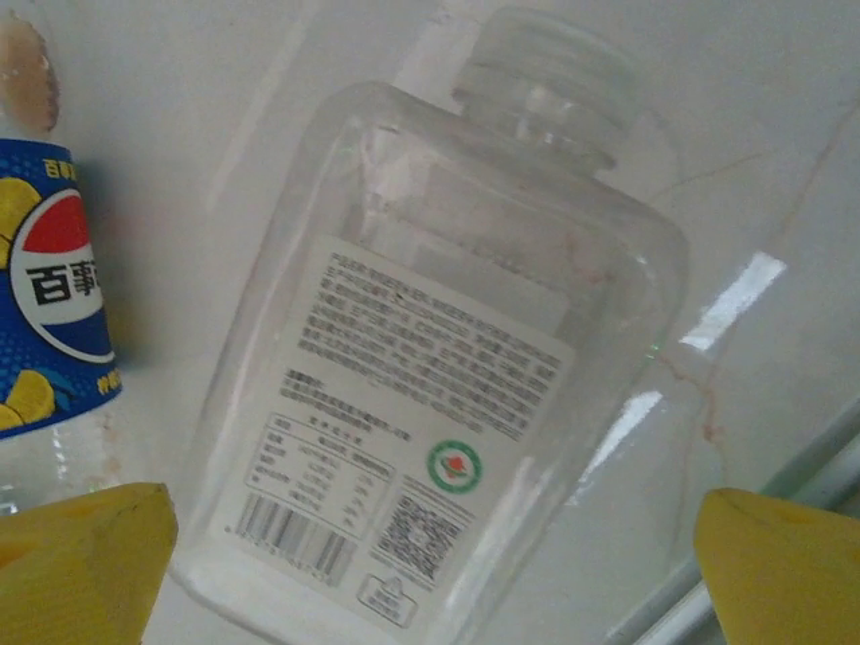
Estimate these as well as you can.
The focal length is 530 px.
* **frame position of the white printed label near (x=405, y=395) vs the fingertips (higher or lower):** higher
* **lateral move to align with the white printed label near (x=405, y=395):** left: 0.6 centimetres
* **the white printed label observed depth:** 11.6 centimetres
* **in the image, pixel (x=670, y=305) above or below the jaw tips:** above
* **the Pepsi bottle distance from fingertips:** 11.6 centimetres
